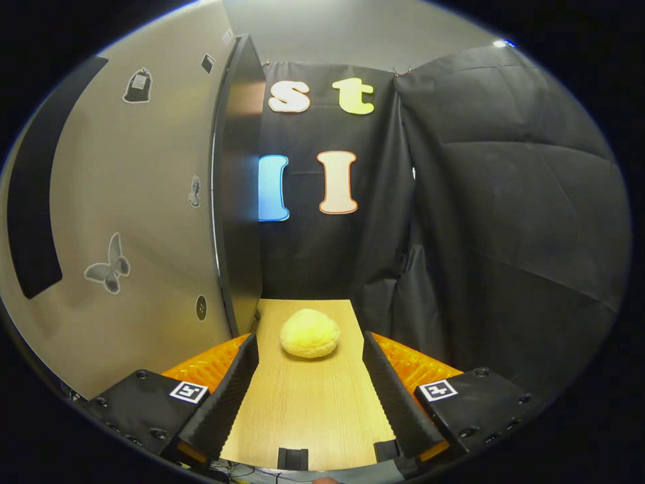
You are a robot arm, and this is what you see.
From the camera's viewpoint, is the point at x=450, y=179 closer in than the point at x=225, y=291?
no

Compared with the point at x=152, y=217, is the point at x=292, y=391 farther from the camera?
yes

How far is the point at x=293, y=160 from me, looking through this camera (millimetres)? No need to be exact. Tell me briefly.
Approximately 808 millimeters.

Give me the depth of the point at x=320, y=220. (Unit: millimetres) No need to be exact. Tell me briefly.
Roughly 869 millimeters from the viewpoint.

